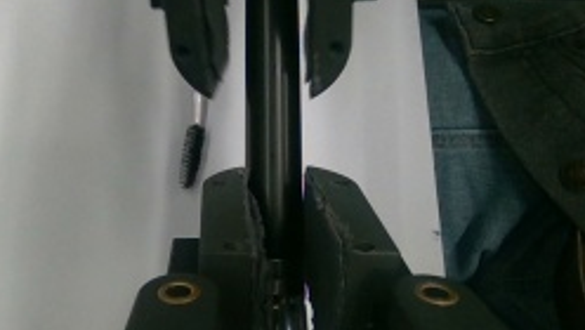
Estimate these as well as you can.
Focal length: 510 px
How far is pixel (x=498, y=284) from me, looking through this camera (centimeters)? Answer: 33.0 cm.
How far is pixel (x=31, y=284) from me, looking through this camera (centimeters)? Answer: 19.0 cm.
How far is pixel (x=388, y=220) from me, looking through this camera (centimeters)? Answer: 20.4 cm.
How far is pixel (x=314, y=123) from me, looking through this camera (centimeters)? Answer: 21.4 cm.
How far is pixel (x=392, y=109) from me, looking through this camera (centimeters)? Answer: 21.7 cm.
